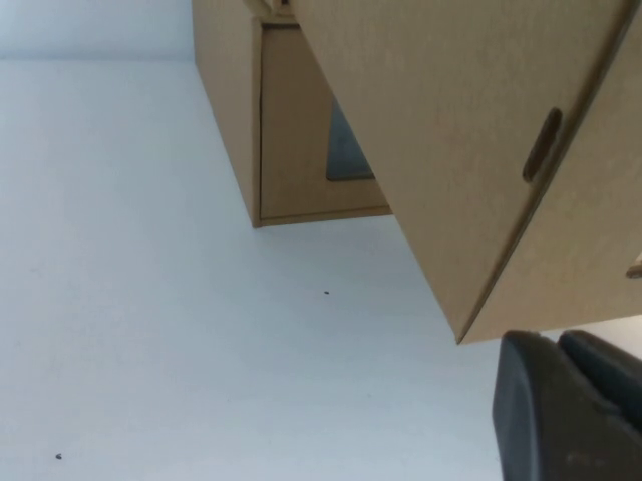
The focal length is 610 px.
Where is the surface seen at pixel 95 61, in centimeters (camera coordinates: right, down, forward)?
(-21.6, -17.6, 58.3)

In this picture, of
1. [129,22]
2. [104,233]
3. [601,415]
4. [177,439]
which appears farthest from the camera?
[129,22]

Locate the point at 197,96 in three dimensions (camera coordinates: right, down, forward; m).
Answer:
(-0.113, -0.134, 0.545)

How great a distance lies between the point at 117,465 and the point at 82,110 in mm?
349

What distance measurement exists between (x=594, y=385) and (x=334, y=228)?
1.056 feet

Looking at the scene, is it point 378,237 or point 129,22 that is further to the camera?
point 129,22

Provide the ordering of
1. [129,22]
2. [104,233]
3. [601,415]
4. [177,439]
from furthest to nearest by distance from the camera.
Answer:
1. [129,22]
2. [104,233]
3. [177,439]
4. [601,415]

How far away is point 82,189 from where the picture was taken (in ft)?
1.411

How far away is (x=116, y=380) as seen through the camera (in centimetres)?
30.5

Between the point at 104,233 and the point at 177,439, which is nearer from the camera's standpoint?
the point at 177,439

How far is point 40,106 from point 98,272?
233 mm

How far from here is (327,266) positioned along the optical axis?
383mm

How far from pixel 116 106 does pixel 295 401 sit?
1.130 feet

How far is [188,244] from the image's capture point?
1.284 feet

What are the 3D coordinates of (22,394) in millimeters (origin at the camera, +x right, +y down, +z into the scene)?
(-145, 71, 296)

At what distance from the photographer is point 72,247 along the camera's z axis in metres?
0.382

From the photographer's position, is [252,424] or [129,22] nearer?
[252,424]

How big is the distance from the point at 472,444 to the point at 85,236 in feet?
0.862

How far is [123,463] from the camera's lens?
270 millimetres

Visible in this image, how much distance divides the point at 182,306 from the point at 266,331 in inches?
2.04

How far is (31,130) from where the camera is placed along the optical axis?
491mm

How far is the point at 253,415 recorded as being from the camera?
11.60 inches

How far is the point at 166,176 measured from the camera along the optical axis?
17.64 inches
